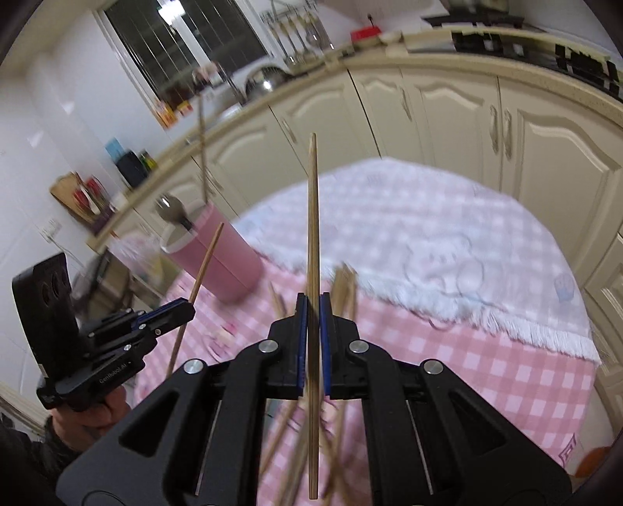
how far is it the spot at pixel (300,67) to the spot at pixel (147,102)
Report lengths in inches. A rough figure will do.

Around 42 inches, point to point.

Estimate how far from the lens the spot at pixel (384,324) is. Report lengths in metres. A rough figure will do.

The depth is 0.19 metres.

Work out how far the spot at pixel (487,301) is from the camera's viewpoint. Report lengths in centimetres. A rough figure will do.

It's about 15 centimetres away.

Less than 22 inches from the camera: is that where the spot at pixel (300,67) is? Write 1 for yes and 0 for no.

0

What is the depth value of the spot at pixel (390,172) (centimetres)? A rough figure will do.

Looks like 32 centimetres.

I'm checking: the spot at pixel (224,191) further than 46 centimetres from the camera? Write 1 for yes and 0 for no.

1

